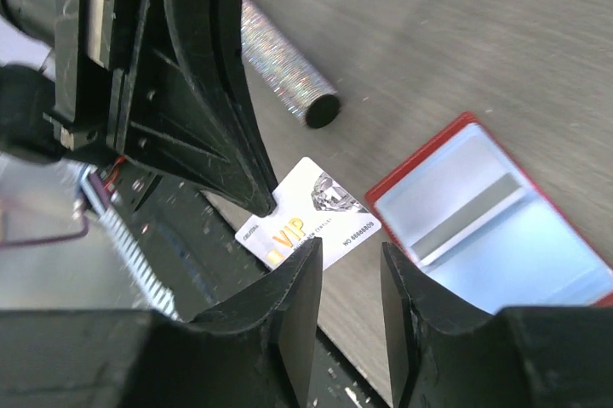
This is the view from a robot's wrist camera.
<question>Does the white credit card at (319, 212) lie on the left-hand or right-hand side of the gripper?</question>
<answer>Left</answer>
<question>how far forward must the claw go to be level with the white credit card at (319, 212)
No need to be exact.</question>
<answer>4 cm</answer>
